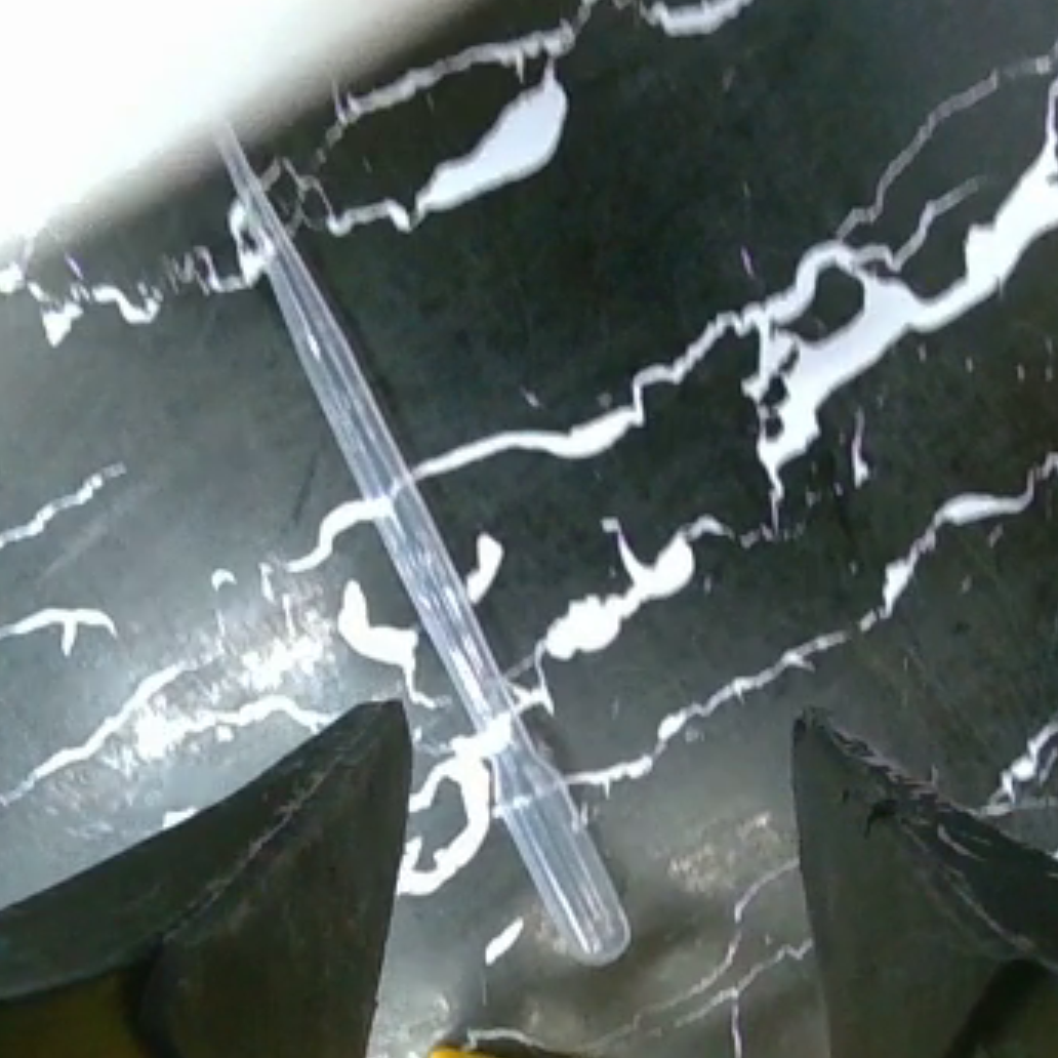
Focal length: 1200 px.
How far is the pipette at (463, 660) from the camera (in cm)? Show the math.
Real size ≈ 13.4 cm
Edge pixels: (246, 220), (611, 959)
Size in the image = √((611 - 246)² + (959 - 220)²) = 824 px
Distance = focal length · real size / size in the image = 1200 · 13.4 / 824 = 19.5 cm
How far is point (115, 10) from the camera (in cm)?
16.5
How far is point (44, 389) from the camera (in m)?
0.180
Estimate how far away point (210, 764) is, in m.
0.200
